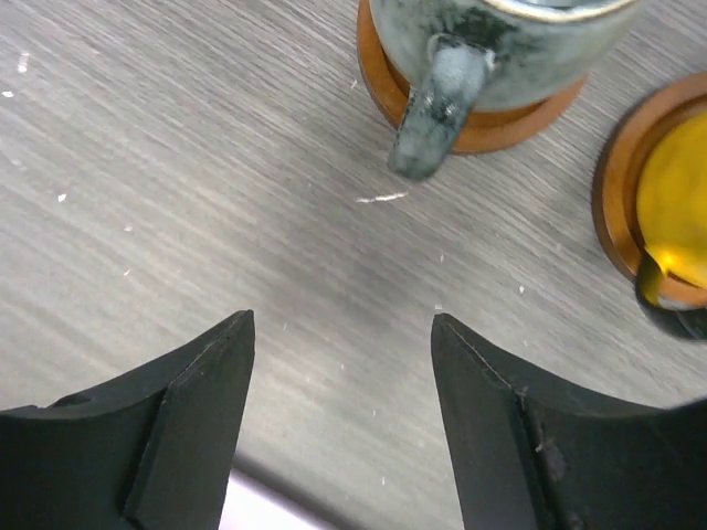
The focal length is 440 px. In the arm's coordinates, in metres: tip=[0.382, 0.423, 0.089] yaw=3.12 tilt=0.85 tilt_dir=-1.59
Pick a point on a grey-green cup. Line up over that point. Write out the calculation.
Grey-green cup: at (497, 28)
Spot straight below the gripper: (345, 302)
Gap right in the picture ≈ 0.044 m
Gap up in the picture ≈ 0.086 m
Picture right, in the arm's axes = (cos(yaw), sin(yaw)) = (cos(3.12), sin(3.12)) = (-1.000, 0.022)
Picture up, in the arm's axes = (-sin(yaw), cos(yaw)) = (-0.022, -1.000)
Move = gap right · picture right + gap up · picture up = 0.044 · (-1.000, 0.022) + 0.086 · (-0.022, -1.000) = (-0.046, -0.085) m
Target = tip + move = (0.382, 0.423) + (-0.046, -0.085) = (0.336, 0.338) m
Distance to move = √((-0.046)² + (-0.085)²) = 0.097 m
Already lined up (within 0.02 m)? 0.097 ≥ 0.02, so no
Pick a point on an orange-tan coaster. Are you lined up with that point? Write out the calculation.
Orange-tan coaster: at (508, 124)
Spot straight below the gripper: (345, 302)
Gap right in the picture ≈ 0.076 m
Gap up in the picture ≈ 0.084 m
Picture right, in the arm's axes = (cos(yaw), sin(yaw)) = (cos(3.12), sin(3.12)) = (-1.000, 0.022)
Picture up, in the arm's axes = (-sin(yaw), cos(yaw)) = (-0.022, -1.000)
Move = gap right · picture right + gap up · picture up = 0.076 · (-1.000, 0.022) + 0.084 · (-0.022, -1.000) = (-0.078, -0.082) m
Target = tip + move = (0.382, 0.423) + (-0.078, -0.082) = (0.304, 0.341) m
Distance to move = √((-0.078)² + (-0.082)²) = 0.113 m
Lined up (within 0.02 m)? 0.113 ≥ 0.02, so no
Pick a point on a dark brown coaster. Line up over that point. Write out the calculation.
Dark brown coaster: at (613, 188)
Spot straight below the gripper: (345, 302)
Gap right in the picture ≈ 0.126 m
Gap up in the picture ≈ 0.055 m
Picture right, in the arm's axes = (cos(yaw), sin(yaw)) = (cos(3.12), sin(3.12)) = (-1.000, 0.022)
Picture up, in the arm's axes = (-sin(yaw), cos(yaw)) = (-0.022, -1.000)
Move = gap right · picture right + gap up · picture up = 0.126 · (-1.000, 0.022) + 0.055 · (-0.022, -1.000) = (-0.127, -0.052) m
Target = tip + move = (0.382, 0.423) + (-0.127, -0.052) = (0.255, 0.371) m
Distance to move = √((-0.127)² + (-0.052)²) = 0.137 m
Already lined up (within 0.02 m)? 0.137 ≥ 0.02, so no
